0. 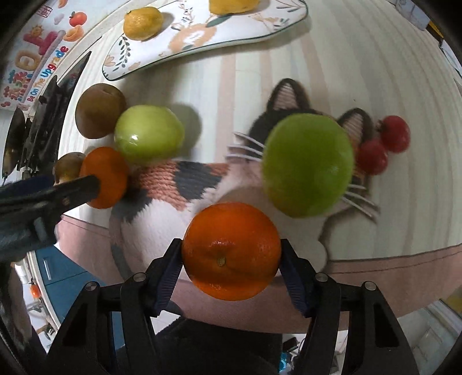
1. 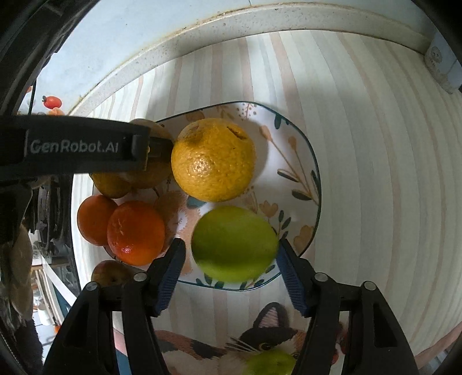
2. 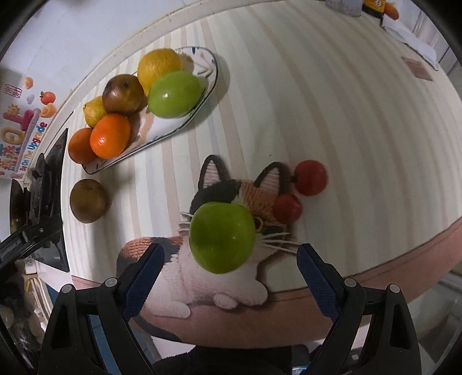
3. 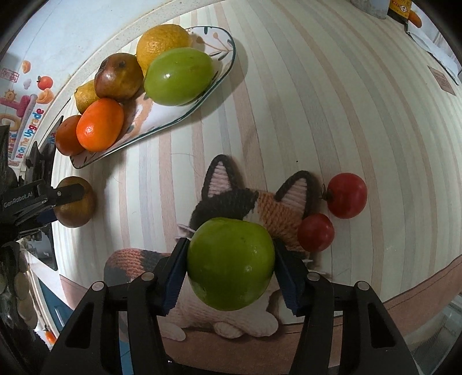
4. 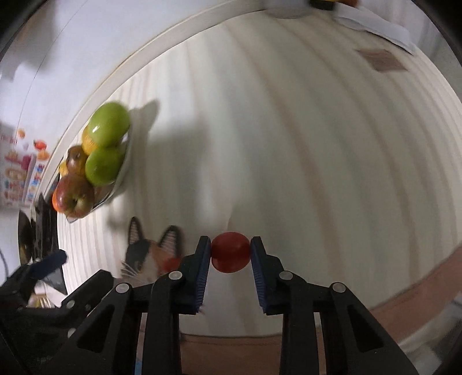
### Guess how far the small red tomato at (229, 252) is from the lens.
around 10.4cm

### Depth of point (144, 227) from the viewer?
around 18.1cm

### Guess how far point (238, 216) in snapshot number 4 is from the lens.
around 14.5cm

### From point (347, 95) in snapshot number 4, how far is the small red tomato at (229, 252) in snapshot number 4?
around 17.4cm

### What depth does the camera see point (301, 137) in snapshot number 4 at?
around 13.5cm

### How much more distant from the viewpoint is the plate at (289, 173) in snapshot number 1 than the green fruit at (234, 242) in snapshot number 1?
around 4.0cm

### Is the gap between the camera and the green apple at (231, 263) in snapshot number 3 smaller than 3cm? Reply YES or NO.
NO

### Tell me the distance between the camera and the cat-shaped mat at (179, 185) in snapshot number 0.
around 15.1cm

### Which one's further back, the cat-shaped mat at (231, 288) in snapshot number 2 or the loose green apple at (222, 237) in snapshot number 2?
the cat-shaped mat

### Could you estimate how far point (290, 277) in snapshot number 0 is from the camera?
around 8.4cm

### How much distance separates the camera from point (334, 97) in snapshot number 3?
around 12.2cm

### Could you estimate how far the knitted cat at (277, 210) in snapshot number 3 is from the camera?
around 13.0cm

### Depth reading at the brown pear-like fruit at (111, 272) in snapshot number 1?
around 16.8cm

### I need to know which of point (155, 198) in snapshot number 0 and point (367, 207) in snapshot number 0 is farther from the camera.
point (155, 198) in snapshot number 0

